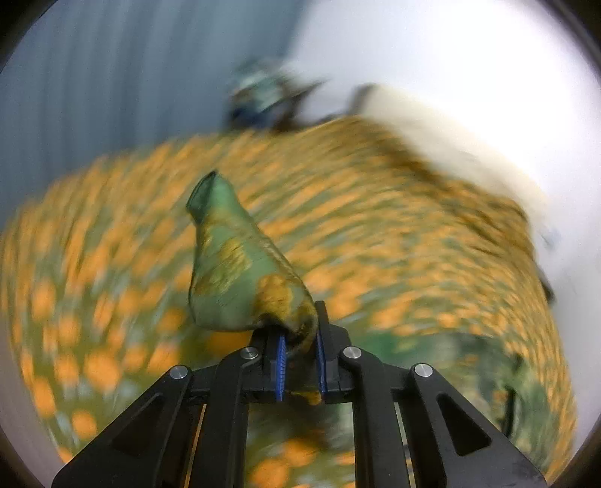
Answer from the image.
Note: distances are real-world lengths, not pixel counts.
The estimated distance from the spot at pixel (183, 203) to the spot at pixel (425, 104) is 175.7 centimetres.
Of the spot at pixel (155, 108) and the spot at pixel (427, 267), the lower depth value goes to the spot at pixel (427, 267).
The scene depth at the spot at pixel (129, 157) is 60.2 centimetres.
